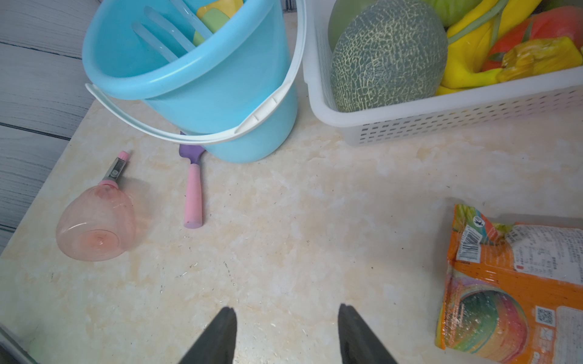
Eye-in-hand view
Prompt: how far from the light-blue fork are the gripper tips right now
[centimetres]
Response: About 32.5 cm straight-line.

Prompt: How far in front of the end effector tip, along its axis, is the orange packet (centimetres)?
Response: I'd say 6.2 cm.

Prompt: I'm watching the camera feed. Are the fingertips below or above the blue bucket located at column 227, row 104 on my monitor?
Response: The fingertips appear below the blue bucket located at column 227, row 104 in the photo.

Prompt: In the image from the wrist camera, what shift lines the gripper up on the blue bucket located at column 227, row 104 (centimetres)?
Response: It needs 5.9 cm left and 7.1 cm up.

